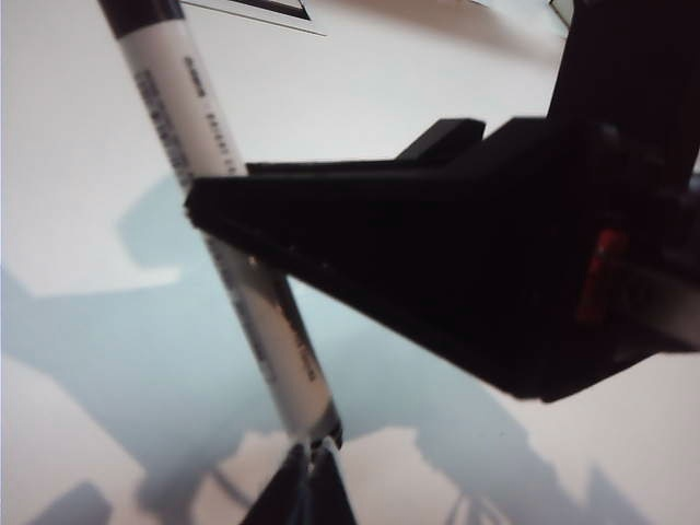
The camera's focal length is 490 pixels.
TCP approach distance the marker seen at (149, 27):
1.4 inches
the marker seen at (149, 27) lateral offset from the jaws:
left 1.2 inches
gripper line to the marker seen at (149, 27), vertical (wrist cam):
up 2.9 inches
